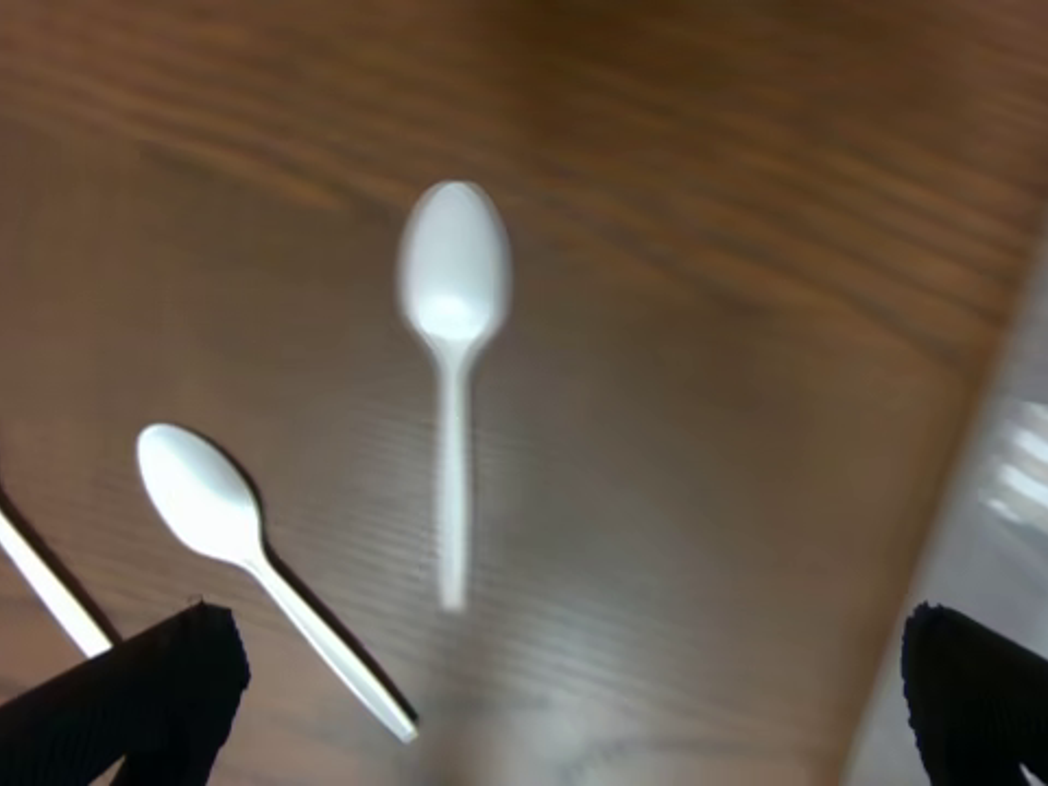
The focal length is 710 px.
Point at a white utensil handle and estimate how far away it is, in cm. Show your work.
Position in the image: (332, 651)
Opposite edges: (257, 564), (411, 736)
Span in the image = sqrt((411 - 257)^2 + (736 - 564)^2) = 231 px
Actual span ≈ 10.1 cm
Distance = focal length * actual span / span in the image = 710 * 10.1 / 231 = 31.0 cm
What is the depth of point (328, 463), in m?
0.285
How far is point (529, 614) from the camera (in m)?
0.299
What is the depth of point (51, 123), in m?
0.258
